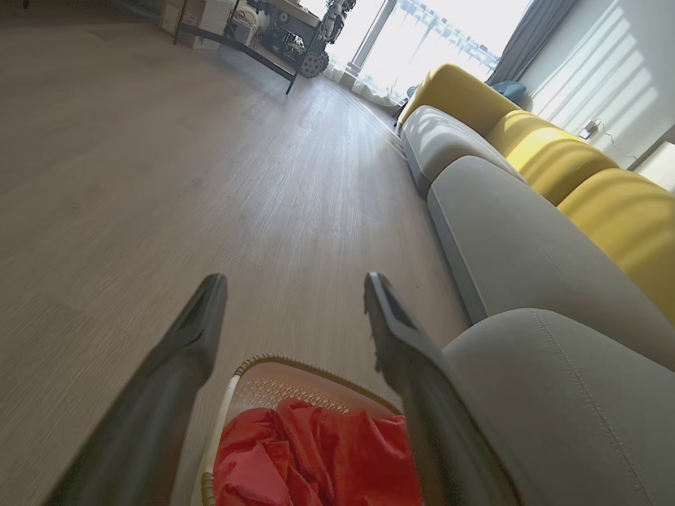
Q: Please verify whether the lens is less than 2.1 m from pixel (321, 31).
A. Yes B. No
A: B
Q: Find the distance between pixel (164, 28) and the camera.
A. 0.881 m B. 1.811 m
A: B
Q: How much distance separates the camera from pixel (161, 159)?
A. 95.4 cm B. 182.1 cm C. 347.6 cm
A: A
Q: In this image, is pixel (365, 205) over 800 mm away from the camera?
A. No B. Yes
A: B
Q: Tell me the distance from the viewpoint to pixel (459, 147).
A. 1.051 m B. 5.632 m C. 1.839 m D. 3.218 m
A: C
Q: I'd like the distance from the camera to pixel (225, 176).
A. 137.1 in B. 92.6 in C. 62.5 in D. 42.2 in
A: D
